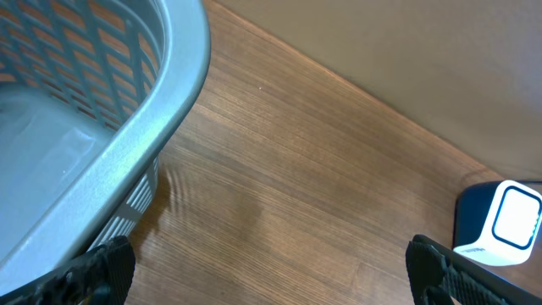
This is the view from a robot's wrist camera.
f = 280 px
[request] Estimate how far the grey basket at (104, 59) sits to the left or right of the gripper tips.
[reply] Left 12.9 cm
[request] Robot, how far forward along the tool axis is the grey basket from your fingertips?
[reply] 15.0 cm
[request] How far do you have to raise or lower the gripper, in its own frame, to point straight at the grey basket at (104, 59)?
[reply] Up 4.5 cm
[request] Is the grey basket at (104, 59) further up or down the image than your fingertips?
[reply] Up
